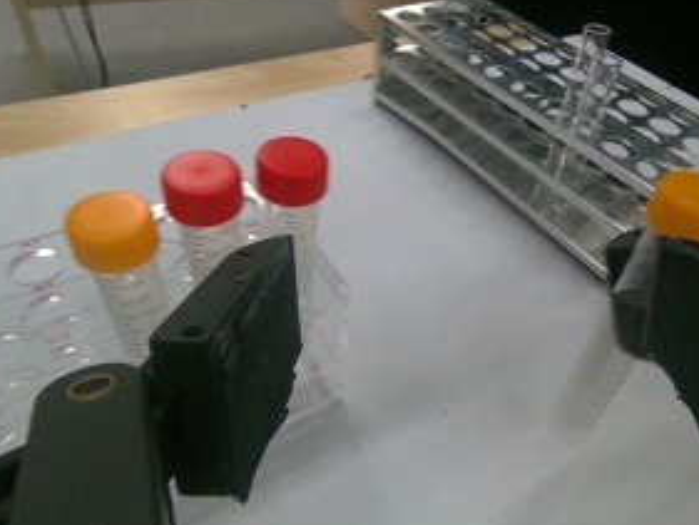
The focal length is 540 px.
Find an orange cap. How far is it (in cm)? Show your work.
Location: (113, 230)
Endpoints: (99, 192), (122, 268)
Size in pixels = sqrt((122 - 99)**2 + (268 - 192)**2) = 79 px
Physical size ~ 2.1 cm
Depth = focal length * physical size / size in pixels = 540 * 2.1 / 79 = 14.4 cm
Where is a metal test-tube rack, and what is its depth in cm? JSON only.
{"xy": [473, 70], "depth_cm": 33.7}
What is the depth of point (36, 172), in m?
0.32
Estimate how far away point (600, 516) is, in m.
0.22
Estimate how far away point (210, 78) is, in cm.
46.7
